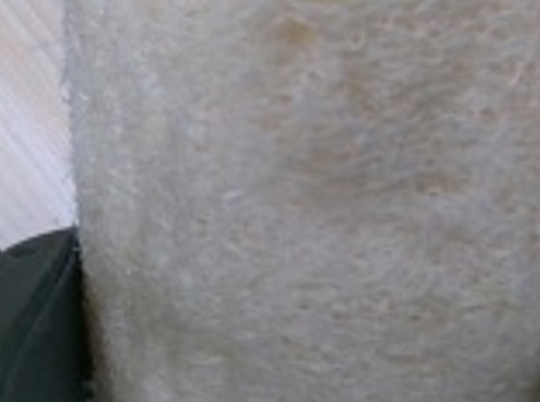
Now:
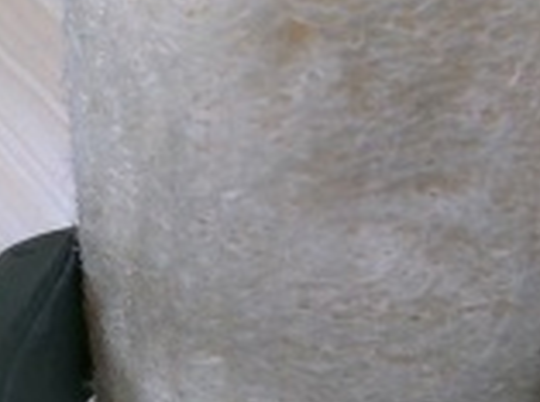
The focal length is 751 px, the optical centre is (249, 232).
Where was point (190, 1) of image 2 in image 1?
moved
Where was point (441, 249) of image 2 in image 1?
moved
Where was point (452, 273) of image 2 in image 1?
moved
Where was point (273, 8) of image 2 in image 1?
moved
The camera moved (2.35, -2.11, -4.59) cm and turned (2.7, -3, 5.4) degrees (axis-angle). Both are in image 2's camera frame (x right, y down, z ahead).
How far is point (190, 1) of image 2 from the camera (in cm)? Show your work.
Same point in image 1: it moved, so can't triangulate
Depth ≈ 6.5 cm
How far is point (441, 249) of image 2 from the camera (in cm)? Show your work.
Same point in image 1: it moved, so can't triangulate
Depth ≈ 7.1 cm
